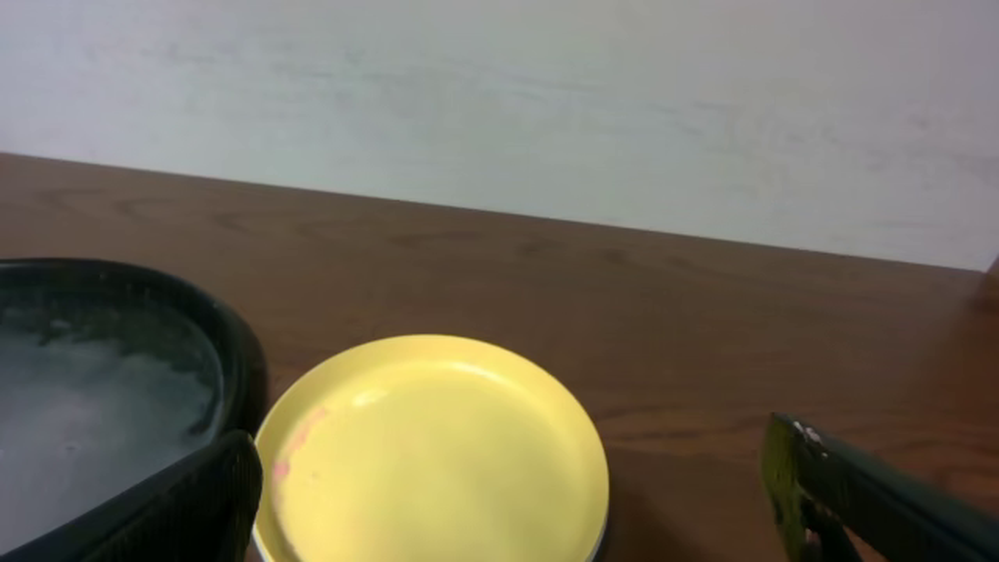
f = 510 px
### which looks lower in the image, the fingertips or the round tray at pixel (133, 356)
the fingertips

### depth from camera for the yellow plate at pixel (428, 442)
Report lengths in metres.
0.302

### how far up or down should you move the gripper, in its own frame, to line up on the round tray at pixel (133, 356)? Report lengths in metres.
0.119 down

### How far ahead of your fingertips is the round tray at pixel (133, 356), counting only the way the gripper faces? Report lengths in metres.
0.215

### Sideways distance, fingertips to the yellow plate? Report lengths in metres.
0.041 to the left

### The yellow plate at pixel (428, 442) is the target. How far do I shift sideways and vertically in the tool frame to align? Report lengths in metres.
0.041 to the left, 0.143 down

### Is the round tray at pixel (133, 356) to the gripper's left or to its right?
left

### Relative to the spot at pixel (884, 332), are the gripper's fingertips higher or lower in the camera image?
lower

